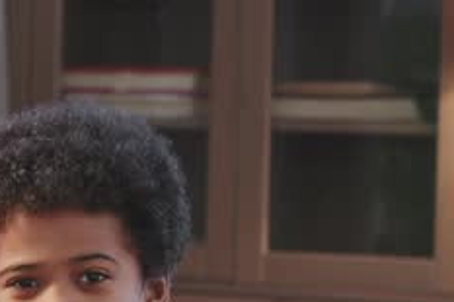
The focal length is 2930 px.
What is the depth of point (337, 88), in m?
3.629
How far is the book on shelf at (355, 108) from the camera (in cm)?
362.9
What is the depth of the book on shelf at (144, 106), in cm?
373.4
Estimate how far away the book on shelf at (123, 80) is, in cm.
376.9
